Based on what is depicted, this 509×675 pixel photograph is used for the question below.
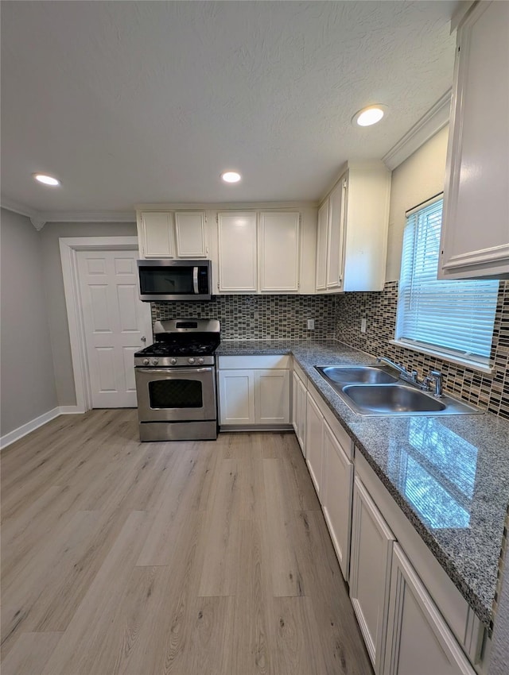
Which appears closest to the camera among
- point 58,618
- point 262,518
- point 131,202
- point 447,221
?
point 447,221

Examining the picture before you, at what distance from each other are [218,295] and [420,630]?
2.80m

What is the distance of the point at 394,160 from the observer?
1.78m

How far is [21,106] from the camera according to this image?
51.6 inches

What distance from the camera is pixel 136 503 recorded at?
1.81 m

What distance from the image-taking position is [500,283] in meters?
1.10

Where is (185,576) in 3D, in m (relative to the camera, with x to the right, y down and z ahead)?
(-0.35, 1.24, 1.33)

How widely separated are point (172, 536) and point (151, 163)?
2502 millimetres

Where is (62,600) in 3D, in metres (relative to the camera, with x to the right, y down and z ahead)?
(-0.93, 1.27, 1.24)

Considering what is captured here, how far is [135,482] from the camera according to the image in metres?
2.02

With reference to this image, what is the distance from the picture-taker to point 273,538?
5.02ft

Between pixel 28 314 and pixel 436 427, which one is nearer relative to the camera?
pixel 436 427

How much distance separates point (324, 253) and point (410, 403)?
5.25 ft

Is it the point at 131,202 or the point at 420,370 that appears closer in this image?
the point at 420,370

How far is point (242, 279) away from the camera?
2795 millimetres

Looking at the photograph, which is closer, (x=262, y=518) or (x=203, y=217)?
(x=262, y=518)

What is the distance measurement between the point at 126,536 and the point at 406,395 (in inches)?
73.9

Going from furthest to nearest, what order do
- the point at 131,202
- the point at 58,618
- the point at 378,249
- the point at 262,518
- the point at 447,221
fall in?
the point at 131,202 → the point at 378,249 → the point at 262,518 → the point at 58,618 → the point at 447,221

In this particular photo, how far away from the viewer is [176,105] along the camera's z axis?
131 centimetres

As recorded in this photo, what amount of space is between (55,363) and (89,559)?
257cm

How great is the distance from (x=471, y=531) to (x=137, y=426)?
10.1 feet

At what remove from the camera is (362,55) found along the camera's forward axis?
41.2 inches

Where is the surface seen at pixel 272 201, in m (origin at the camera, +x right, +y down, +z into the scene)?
(0.18, -1.41, 2.66)
